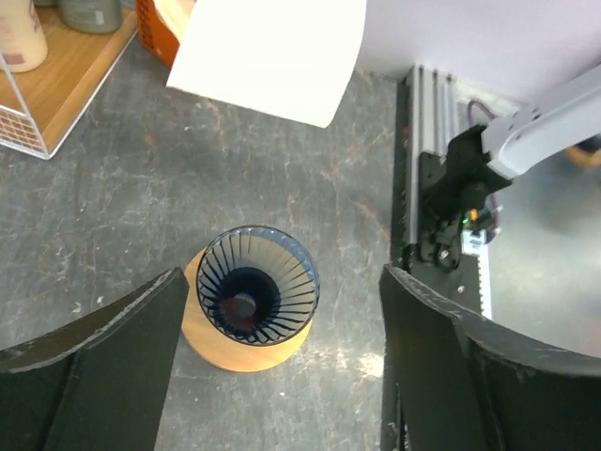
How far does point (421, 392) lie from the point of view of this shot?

Roughly 0.107 meters

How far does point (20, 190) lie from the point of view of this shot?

Roughly 0.479 meters

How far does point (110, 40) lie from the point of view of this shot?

Roughly 0.599 meters

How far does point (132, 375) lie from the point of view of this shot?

Roughly 0.096 meters

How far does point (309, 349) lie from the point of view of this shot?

Roughly 0.497 meters

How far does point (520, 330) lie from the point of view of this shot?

Roughly 0.590 meters

